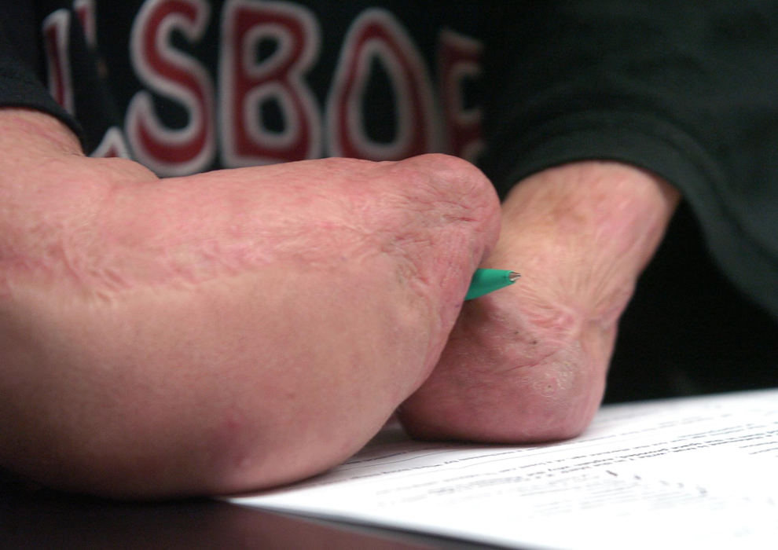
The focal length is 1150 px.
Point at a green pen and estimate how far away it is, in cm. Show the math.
Location: (489, 281)
Edges: (464, 296), (516, 273)
Span in the image = sqrt((516 - 464)^2 + (296 - 273)^2) = 57 px
Physical span: about 2.2 cm
Distance = focal length * physical span / span in the image = 1150 * 2.2 / 57 = 44.4 cm
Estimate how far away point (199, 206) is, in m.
0.392
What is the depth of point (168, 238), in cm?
38.5
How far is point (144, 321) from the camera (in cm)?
37.5
